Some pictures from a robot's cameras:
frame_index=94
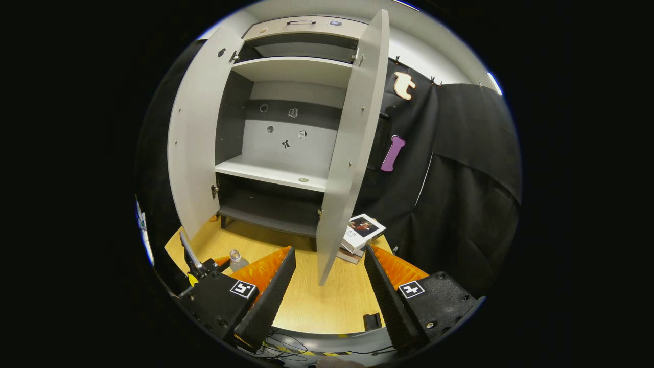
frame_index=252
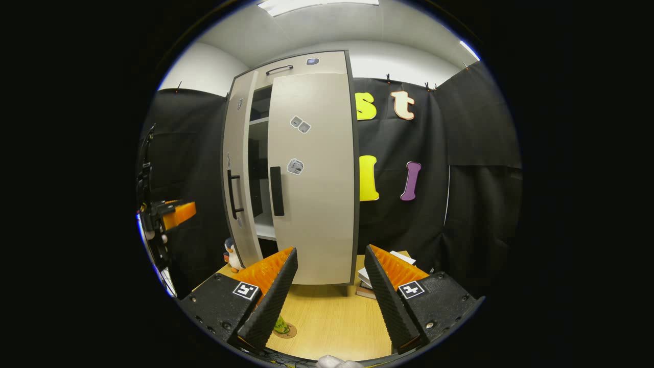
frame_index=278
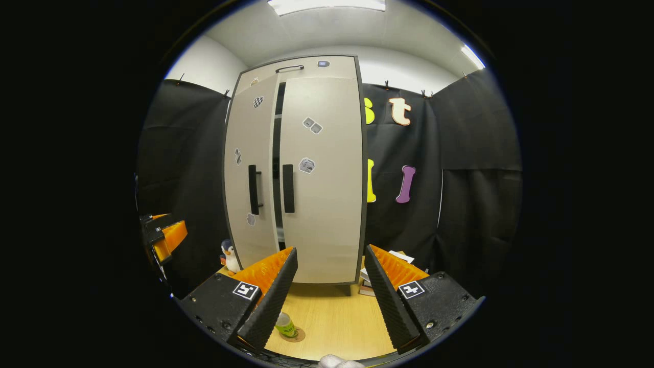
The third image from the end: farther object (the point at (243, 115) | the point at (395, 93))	the point at (395, 93)
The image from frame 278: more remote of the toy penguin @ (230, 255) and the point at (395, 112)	the point at (395, 112)
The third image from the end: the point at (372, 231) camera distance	66 centimetres
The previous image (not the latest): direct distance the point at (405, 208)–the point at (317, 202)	81 centimetres
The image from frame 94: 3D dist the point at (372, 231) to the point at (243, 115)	86 centimetres
